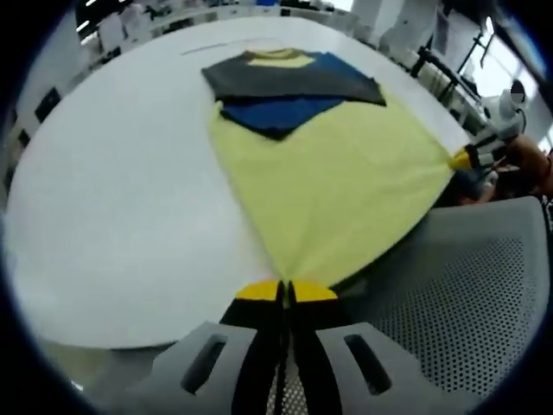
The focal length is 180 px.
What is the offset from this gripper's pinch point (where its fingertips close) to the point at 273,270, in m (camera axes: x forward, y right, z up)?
(0.013, -0.005, -0.002)

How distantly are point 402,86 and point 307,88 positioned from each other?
339 mm

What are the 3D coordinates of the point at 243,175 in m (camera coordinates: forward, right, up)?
(0.169, -0.038, 0.025)

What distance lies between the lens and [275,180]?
0.552 feet

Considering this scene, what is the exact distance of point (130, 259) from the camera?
0.121m

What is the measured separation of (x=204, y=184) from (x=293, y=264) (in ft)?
0.354

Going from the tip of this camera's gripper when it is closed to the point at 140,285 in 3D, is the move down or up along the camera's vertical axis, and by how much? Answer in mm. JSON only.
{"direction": "down", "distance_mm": 23}

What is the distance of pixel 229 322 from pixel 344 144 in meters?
0.207

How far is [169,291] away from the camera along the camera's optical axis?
0.117 m

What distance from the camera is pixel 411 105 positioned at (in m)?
0.305

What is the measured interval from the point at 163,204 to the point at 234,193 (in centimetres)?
7.2

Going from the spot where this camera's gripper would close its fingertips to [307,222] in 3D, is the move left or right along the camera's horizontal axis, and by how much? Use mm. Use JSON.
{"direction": "right", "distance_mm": 22}

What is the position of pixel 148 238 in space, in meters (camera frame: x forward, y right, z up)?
(0.133, -0.124, -0.032)

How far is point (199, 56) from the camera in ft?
0.978

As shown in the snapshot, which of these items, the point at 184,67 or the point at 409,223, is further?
the point at 184,67

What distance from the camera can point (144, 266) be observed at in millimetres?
122

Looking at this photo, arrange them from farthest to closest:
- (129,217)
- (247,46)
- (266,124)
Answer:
1. (247,46)
2. (266,124)
3. (129,217)

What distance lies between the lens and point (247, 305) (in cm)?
8.1

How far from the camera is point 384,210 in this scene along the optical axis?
16.7 cm

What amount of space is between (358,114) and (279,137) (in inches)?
5.46

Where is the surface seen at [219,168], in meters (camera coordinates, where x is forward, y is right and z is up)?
(0.171, -0.063, 0.034)

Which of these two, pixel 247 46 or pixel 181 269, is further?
pixel 247 46

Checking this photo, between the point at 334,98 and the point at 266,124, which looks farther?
the point at 334,98

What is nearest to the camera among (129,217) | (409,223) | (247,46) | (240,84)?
(129,217)

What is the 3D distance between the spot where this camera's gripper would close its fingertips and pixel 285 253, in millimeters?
18

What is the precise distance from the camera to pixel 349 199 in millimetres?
167

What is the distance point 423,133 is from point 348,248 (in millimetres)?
297
